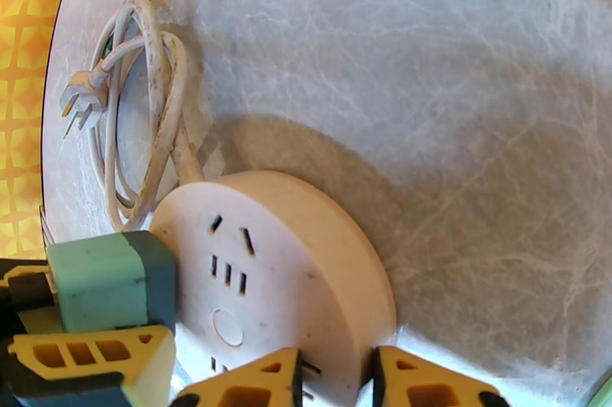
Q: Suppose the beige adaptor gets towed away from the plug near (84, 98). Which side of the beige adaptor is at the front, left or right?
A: Right.
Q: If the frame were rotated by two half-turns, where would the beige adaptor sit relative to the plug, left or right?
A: Right.
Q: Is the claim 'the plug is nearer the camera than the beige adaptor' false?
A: Yes.
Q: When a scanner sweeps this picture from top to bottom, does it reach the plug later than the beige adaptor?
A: No.
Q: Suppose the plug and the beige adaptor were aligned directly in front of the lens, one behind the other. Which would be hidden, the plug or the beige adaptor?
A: The plug.
